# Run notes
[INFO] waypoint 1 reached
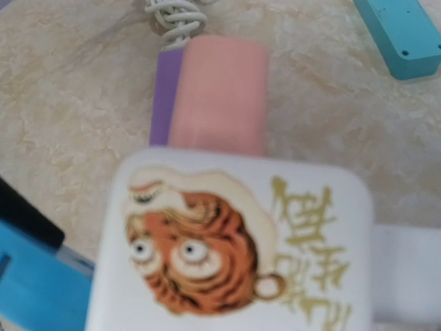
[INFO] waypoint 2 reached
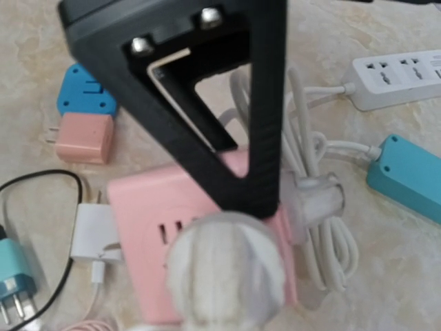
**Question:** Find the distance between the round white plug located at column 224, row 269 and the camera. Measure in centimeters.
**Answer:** 7.9 centimetres

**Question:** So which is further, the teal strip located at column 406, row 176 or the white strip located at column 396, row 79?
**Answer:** The white strip

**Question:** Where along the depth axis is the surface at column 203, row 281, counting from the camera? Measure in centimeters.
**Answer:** 7.8 centimetres

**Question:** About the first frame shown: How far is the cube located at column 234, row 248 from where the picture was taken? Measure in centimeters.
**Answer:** 6.4 centimetres

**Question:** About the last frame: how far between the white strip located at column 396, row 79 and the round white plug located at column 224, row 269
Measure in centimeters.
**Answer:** 35.6 centimetres

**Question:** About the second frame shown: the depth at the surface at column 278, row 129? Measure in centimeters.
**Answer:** 10.3 centimetres

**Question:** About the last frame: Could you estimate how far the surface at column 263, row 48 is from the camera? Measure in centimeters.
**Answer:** 9.2 centimetres

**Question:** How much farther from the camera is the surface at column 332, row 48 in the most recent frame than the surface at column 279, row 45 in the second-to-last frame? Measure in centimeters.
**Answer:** 5.2 centimetres

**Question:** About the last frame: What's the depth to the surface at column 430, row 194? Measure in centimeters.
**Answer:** 29.1 centimetres

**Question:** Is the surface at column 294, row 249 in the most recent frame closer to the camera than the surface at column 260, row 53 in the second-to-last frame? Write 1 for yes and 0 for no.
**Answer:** 0

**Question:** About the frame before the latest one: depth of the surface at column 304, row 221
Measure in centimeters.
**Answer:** 6.5 centimetres

